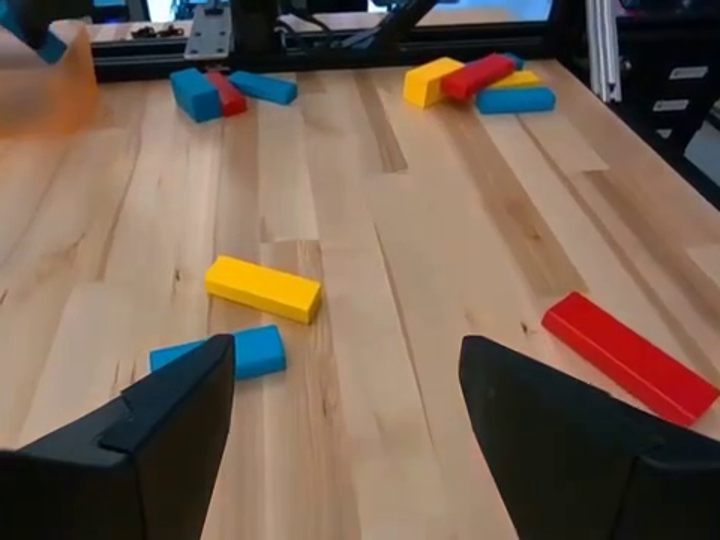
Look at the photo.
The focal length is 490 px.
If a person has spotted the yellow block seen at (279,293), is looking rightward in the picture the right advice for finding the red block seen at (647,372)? yes
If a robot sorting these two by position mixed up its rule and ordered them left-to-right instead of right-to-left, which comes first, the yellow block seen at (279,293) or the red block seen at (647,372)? the yellow block
